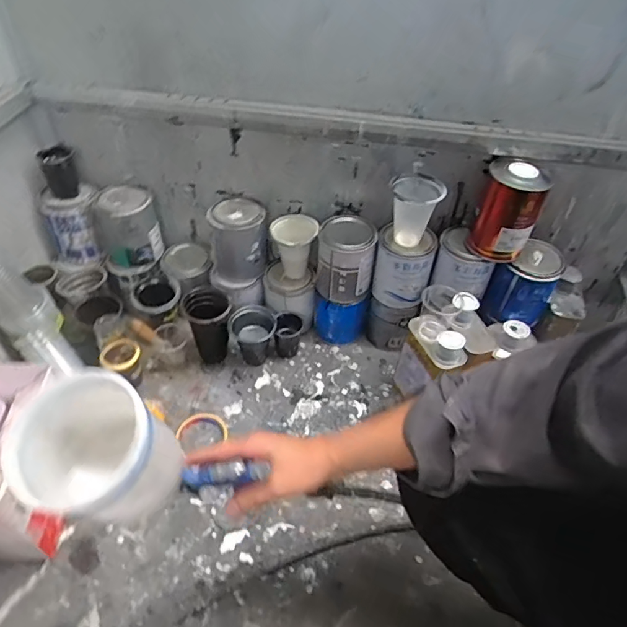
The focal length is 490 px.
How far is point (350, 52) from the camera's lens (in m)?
0.759

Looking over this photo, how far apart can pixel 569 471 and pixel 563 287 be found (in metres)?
0.574

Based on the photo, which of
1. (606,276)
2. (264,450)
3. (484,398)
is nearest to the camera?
(484,398)

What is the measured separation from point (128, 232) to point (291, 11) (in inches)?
19.24

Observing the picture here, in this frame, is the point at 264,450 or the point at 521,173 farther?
the point at 521,173

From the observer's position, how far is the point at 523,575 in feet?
1.565

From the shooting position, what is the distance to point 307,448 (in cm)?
50.2

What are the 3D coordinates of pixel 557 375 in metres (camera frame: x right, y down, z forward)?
(0.205, 0.052, 0.409)

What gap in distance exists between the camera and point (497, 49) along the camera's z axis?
66.6 centimetres

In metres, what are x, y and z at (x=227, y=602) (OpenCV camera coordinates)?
(-0.126, 0.422, 0.708)

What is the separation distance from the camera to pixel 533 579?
1.557ft

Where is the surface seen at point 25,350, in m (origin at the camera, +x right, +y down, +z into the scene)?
(-0.502, 0.065, 0.846)

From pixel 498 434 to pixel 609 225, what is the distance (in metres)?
0.624

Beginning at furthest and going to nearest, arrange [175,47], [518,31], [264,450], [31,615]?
[175,47] > [31,615] > [518,31] > [264,450]

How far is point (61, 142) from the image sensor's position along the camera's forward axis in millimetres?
929

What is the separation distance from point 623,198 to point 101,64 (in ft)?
2.986

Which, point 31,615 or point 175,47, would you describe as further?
point 175,47

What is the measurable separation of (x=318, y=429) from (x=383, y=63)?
644mm

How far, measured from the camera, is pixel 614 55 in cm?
74.2

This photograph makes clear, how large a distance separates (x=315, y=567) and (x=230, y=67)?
2.706 ft

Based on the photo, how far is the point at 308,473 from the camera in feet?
1.601

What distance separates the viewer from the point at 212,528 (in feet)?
2.574

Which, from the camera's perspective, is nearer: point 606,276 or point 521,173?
point 521,173
